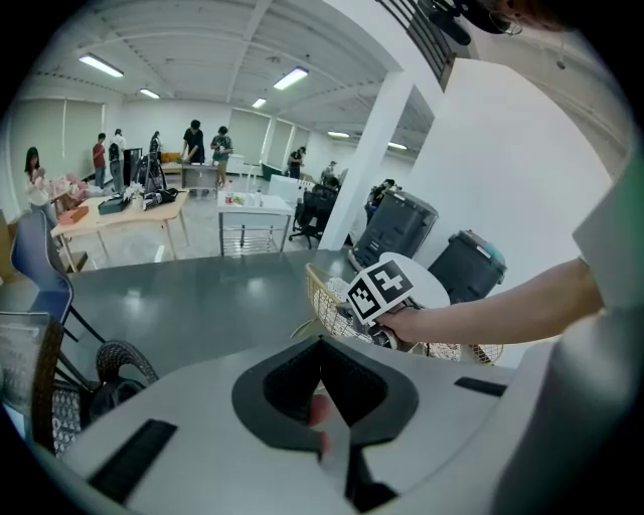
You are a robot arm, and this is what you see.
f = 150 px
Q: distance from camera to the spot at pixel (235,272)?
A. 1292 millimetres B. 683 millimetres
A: A. 1292 millimetres
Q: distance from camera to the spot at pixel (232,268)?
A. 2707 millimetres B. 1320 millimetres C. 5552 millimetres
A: B. 1320 millimetres
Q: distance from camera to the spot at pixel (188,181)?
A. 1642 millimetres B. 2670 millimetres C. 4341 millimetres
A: B. 2670 millimetres
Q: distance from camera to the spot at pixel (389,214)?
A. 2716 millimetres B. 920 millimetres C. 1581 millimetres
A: C. 1581 millimetres
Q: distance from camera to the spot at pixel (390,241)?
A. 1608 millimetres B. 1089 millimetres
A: A. 1608 millimetres
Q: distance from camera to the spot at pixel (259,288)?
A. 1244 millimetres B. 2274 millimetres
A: A. 1244 millimetres
